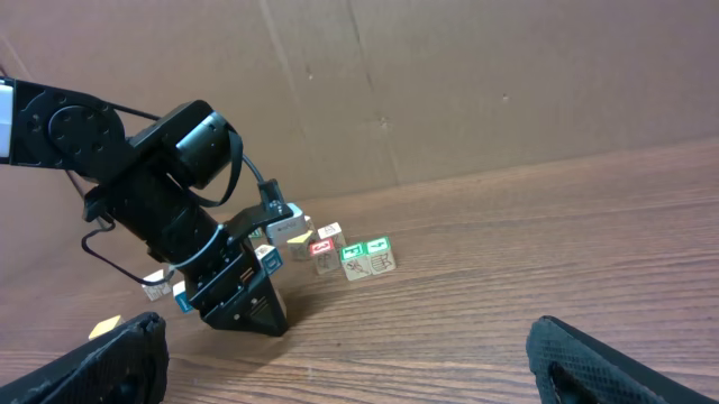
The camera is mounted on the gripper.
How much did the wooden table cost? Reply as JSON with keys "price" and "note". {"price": null, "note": "can't tell from a photo"}
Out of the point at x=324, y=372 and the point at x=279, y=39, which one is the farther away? point at x=279, y=39
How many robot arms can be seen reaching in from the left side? There is one robot arm reaching in from the left.
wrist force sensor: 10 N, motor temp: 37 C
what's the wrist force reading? 10 N
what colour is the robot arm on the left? mostly black
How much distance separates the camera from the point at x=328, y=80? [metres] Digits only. 0.605
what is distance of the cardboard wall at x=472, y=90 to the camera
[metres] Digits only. 0.547
